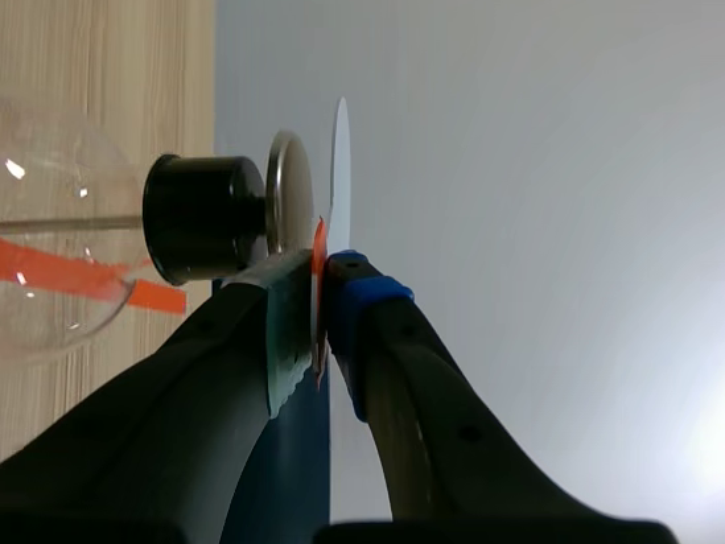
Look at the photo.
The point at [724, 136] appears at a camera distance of 0.645 m.
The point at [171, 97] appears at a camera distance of 0.427 m.
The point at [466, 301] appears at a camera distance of 0.710 m.
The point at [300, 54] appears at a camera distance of 0.628 m.
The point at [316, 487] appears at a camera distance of 0.692 m.
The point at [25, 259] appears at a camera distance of 0.269 m.
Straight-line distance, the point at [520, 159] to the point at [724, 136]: 0.264 m.
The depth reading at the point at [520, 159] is 0.656 m.
